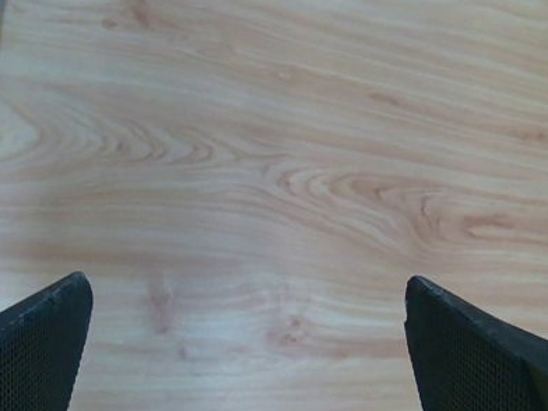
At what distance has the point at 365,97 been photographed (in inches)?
15.45

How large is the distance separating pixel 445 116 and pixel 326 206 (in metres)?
0.12

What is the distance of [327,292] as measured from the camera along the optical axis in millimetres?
371

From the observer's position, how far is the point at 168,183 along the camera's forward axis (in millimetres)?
332

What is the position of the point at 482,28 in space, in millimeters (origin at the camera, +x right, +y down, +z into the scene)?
(165, -140, 440)

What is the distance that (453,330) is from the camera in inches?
4.59

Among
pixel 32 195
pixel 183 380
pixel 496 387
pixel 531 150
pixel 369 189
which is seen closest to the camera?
pixel 496 387

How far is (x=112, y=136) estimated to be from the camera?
0.32m

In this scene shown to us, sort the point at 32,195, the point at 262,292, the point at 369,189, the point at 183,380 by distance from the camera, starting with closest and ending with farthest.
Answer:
1. the point at 32,195
2. the point at 183,380
3. the point at 262,292
4. the point at 369,189

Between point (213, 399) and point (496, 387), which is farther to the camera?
point (213, 399)

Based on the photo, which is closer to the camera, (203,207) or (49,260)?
(49,260)

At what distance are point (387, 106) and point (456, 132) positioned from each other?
64 millimetres

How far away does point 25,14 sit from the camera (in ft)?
1.00

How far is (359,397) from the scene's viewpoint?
0.38 metres

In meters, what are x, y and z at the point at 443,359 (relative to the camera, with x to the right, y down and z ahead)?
(0.038, 0.034, 0.122)

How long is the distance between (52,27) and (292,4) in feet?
0.52

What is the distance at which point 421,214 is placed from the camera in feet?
1.33

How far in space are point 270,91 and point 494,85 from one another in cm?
19.4

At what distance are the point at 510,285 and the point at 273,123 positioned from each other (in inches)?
9.21

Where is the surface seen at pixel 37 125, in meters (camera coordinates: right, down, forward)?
(-0.134, -0.045, 0.303)

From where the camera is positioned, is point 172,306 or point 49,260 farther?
point 172,306

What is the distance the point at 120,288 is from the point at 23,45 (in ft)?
0.49

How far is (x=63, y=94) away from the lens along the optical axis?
12.21 inches
